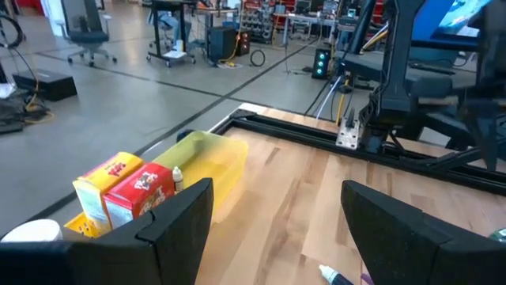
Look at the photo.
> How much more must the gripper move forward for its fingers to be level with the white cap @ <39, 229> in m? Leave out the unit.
0.104
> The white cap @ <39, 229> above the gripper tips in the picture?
no
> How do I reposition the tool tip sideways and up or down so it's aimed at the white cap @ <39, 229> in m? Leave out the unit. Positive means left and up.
[+0.218, -0.105]
